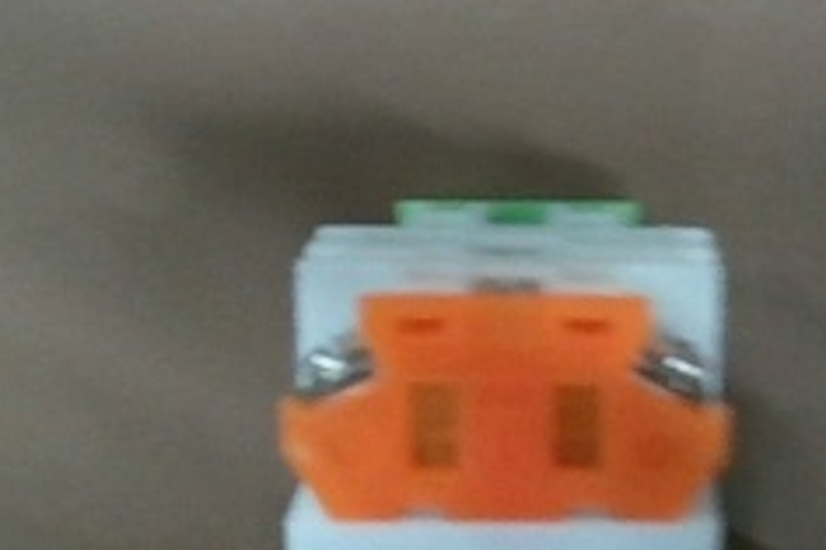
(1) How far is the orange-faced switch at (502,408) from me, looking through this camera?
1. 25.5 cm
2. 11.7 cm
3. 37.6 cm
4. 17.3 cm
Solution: 2. 11.7 cm
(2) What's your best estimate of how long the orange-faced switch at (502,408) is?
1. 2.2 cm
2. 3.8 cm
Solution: 2. 3.8 cm
